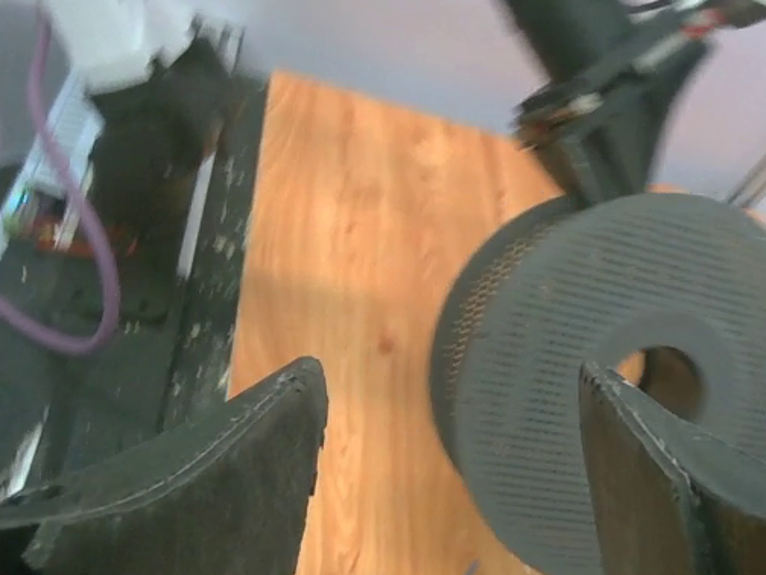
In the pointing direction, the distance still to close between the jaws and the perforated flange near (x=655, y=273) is 0.115 m.
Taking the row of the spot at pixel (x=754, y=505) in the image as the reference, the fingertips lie above it.
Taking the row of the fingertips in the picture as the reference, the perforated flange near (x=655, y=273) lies above it.
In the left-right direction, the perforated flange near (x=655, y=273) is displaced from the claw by 0.086 m to the right.
